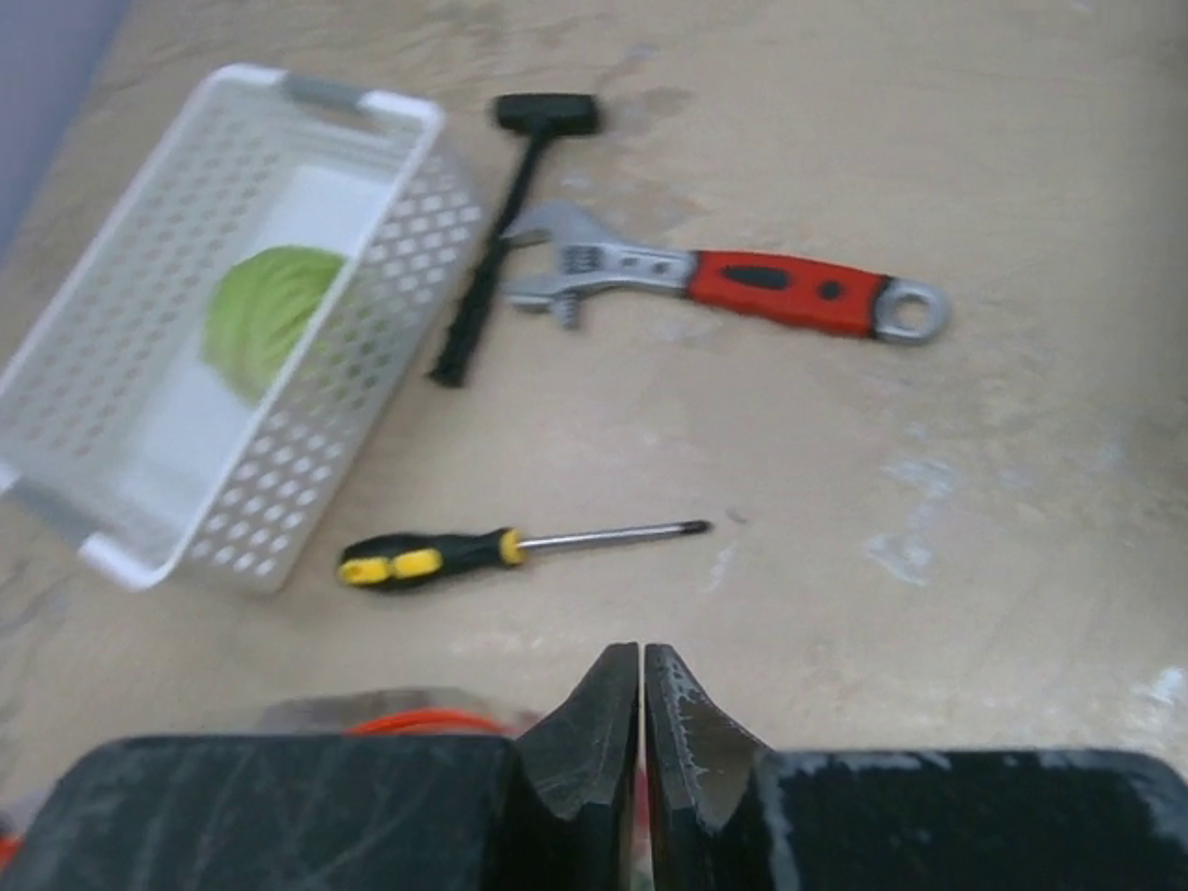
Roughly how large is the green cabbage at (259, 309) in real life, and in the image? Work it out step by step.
True size ≈ 8.3 cm
Edge pixels: (221, 376), (297, 246)
Size in the image = √((297 − 221)² + (376 − 246)²) = 151 px
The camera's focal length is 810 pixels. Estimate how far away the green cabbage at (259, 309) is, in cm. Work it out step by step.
Depth = focal length × true size / size in the image = 810 × 8.3 / 151 = 44.5 cm
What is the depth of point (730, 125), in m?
0.479
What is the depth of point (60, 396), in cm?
50.7
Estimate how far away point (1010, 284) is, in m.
0.389
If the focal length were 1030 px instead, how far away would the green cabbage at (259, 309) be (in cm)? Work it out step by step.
Depth = focal length × true size / size in the image = 1030 × 8.3 / 151 = 56.6 cm
